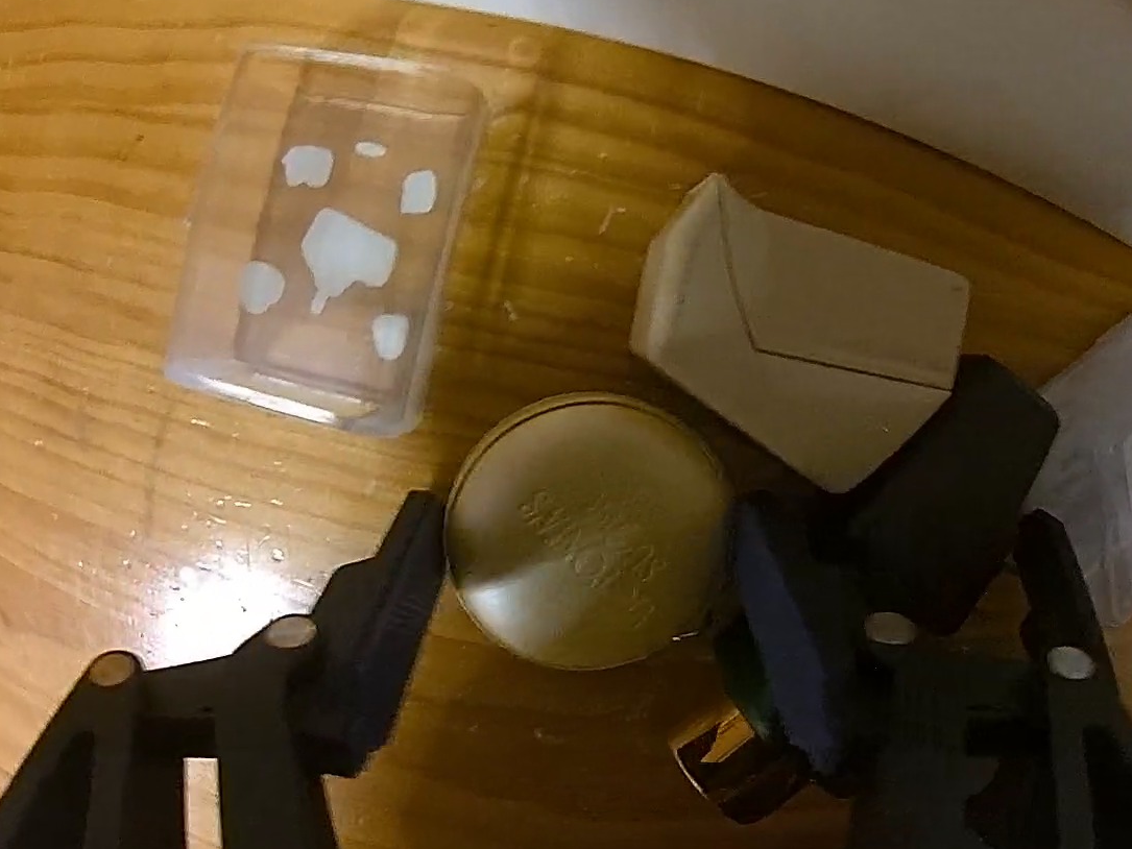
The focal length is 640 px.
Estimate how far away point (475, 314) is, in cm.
12.4
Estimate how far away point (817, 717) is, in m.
0.064
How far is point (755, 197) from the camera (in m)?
0.125
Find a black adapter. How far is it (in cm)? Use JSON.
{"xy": [946, 490], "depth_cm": 10.5}
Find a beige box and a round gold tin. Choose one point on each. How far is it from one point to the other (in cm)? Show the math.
Beige box: pixel (791, 332), depth ≈ 10.1 cm
Round gold tin: pixel (587, 540), depth ≈ 10.8 cm
Offset in the image plane ≈ 4.9 cm
Depth offset = 10.8 − 10.1 = 0.7 cm
Distance = √(offset in the image plane² + depth offset²) = √(4.9² + 0.7²) = 4.9 cm
